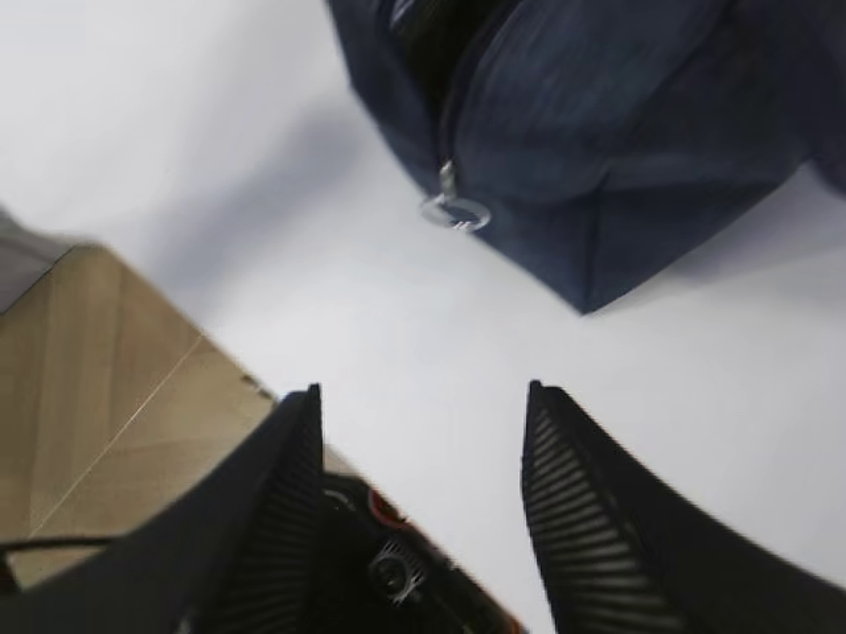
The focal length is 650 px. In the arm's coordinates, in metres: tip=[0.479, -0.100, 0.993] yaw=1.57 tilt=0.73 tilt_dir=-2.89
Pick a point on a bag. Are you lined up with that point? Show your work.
Bag: pixel (595, 135)
Spot straight below the gripper: (501, 455)
Gap right in the picture ≈ 0.041 m
Gap up in the picture ≈ 0.082 m
Picture right, in the arm's axes = (cos(yaw), sin(yaw)) = (cos(1.57), sin(1.57)) = (0.001, 1.000)
Picture up, in the arm's axes = (-sin(yaw), cos(yaw)) = (-1.000, 0.001)
Move = gap right × picture right + gap up × picture up = 0.041 × (0.001, 1.000) + 0.082 × (-1.000, 0.001) = (-0.082, 0.041) m
Goal = tip + move = (0.479, -0.100) + (-0.082, 0.041) = (0.397, -0.059) m
Length of the move = √((-0.082)² + 0.041²) = 0.092 m
Lined up (within 0.02 m)? 0.092 ≥ 0.02, so no
